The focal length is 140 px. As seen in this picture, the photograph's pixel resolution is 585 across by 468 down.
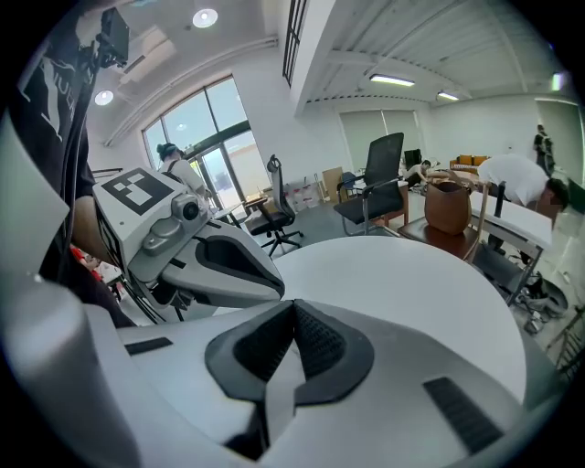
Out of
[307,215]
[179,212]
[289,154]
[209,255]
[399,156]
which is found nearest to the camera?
[179,212]

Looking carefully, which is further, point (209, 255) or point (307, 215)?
point (307, 215)

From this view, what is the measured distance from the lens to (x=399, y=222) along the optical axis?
1.60 m

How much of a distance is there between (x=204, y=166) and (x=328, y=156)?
11.768 ft

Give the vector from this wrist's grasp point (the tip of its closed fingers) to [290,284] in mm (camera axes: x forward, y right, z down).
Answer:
(180, -1, 60)

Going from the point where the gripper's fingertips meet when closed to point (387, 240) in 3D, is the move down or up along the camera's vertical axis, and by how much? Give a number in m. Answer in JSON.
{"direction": "up", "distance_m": 0.033}

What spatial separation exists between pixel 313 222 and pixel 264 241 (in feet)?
3.04

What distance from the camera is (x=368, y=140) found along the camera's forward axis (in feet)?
11.26

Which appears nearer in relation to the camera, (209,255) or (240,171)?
(209,255)

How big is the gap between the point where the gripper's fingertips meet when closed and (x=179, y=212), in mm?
125

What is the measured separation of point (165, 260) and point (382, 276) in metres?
0.31

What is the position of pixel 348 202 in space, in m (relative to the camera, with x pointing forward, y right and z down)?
(1.339, 0.557, -0.305)

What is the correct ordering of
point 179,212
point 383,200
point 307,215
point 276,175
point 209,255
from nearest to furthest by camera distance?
point 179,212 → point 209,255 → point 383,200 → point 276,175 → point 307,215

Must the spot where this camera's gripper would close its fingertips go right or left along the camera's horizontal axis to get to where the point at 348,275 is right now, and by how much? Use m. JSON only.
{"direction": "right", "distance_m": 0.116}

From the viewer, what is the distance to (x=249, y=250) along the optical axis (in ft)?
0.48

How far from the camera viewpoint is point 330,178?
3556 mm

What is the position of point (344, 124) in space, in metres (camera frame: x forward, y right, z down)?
(3.225, 1.425, -3.065)

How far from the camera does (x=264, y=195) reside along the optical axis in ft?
11.47

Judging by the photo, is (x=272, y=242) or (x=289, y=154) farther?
(x=289, y=154)

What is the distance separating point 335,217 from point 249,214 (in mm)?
2640

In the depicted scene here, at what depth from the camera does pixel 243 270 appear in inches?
5.62

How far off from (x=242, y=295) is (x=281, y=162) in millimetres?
3779

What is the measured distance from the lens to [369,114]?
3141 millimetres

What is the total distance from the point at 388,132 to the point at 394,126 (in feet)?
1.13

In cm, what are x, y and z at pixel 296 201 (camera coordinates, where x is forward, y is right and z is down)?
(329.5, 6.2, -74.7)

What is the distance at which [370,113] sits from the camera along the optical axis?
10.272 ft

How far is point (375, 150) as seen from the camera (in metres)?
1.09
